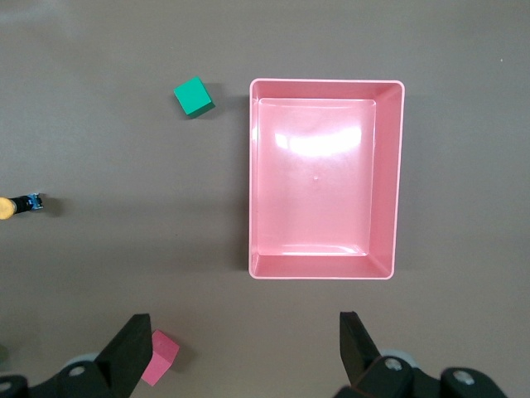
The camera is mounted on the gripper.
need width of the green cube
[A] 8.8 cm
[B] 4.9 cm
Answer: B
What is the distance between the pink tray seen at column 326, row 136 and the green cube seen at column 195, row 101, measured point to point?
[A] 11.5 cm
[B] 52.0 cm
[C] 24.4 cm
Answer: C
